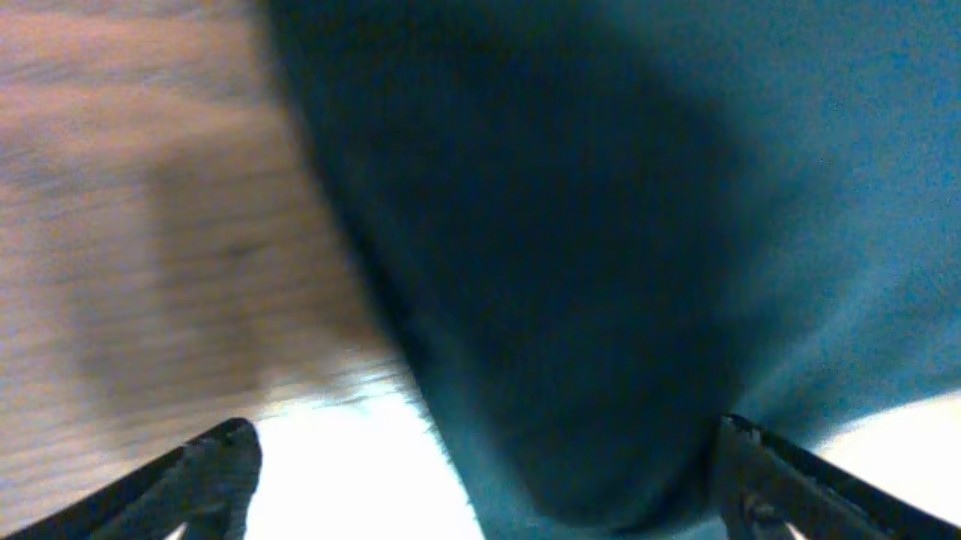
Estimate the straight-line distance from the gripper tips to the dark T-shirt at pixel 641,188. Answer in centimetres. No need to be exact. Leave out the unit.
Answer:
7
